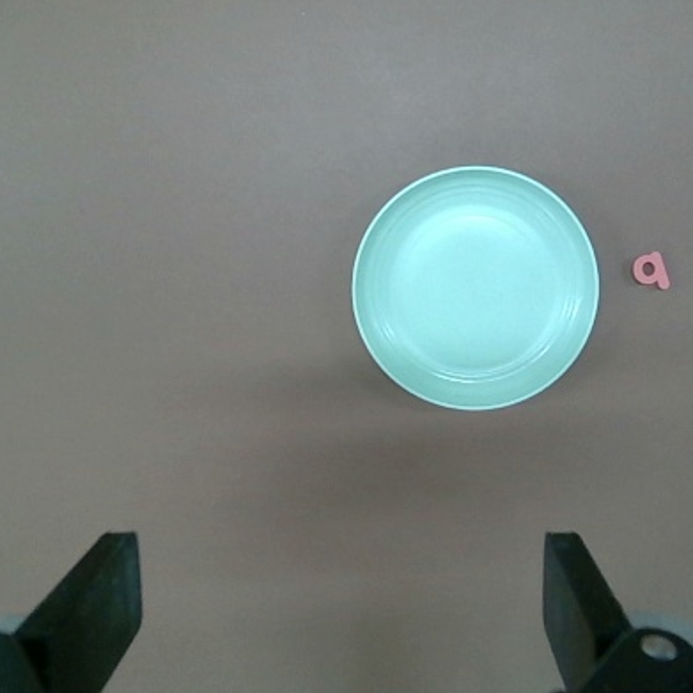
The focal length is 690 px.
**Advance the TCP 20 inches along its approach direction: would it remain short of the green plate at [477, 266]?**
No.

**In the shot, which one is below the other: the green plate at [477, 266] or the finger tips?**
The finger tips.

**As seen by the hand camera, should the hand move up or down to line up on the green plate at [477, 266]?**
Up.

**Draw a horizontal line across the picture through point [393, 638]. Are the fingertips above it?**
Yes.

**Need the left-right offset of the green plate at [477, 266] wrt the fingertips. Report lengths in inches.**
Right 3.3 inches.

